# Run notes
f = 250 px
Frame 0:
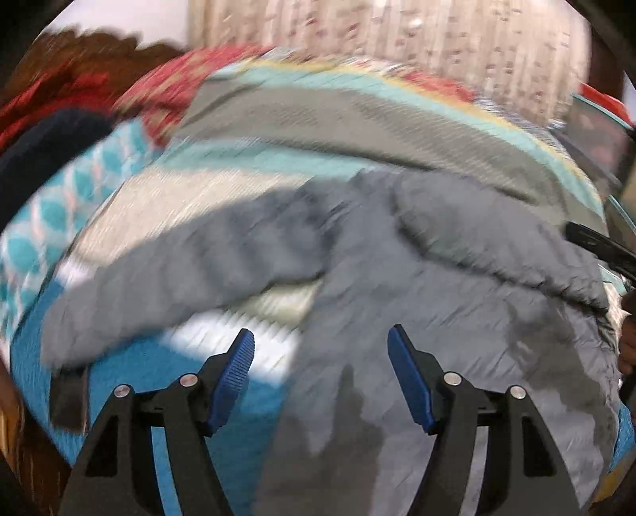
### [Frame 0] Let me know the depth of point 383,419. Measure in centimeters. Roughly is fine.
About 15 centimetres.

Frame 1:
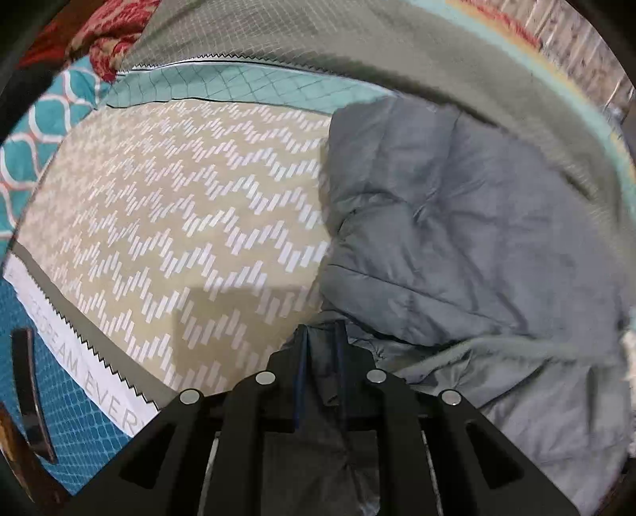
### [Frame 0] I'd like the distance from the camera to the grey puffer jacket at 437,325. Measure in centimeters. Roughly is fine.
About 20 centimetres.

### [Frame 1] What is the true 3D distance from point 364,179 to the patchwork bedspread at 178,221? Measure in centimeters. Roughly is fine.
About 14 centimetres.

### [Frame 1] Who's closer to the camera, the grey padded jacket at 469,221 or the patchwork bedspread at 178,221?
The grey padded jacket.

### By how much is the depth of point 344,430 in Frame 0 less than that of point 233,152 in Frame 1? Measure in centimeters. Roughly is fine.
5 centimetres.

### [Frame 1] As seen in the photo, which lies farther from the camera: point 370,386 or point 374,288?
Point 374,288.

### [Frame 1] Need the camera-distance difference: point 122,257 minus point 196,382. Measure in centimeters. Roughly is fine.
About 3 centimetres.

